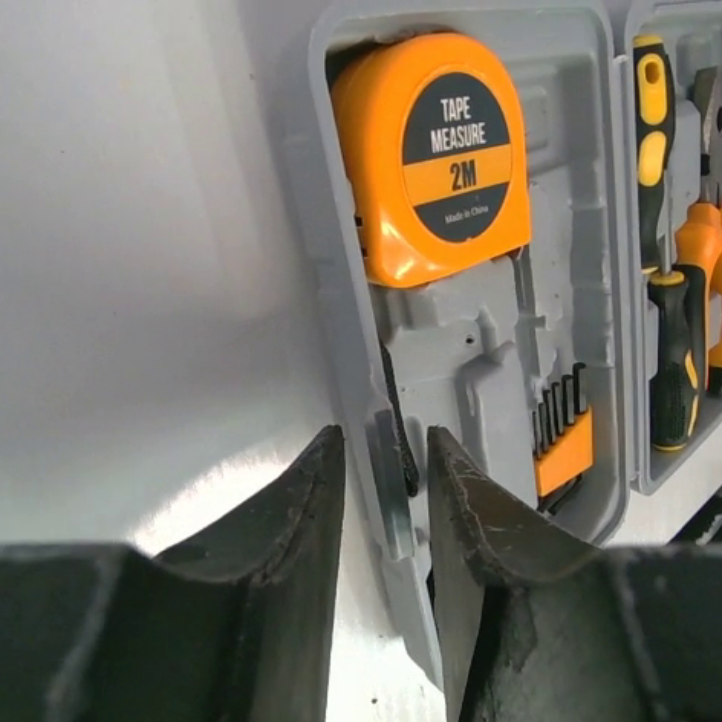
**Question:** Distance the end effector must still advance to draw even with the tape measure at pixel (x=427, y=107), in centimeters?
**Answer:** That'd be 5.4 cm.

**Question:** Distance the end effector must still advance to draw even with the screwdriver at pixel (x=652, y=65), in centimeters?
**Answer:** That'd be 13.1 cm.

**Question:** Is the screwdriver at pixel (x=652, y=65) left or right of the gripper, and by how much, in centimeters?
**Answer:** Looks like 9.3 cm right.

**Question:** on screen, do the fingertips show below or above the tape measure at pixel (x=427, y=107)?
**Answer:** The fingertips appear below the tape measure at pixel (x=427, y=107) in the camera image.

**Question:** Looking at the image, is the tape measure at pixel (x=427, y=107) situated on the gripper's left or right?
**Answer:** Right!

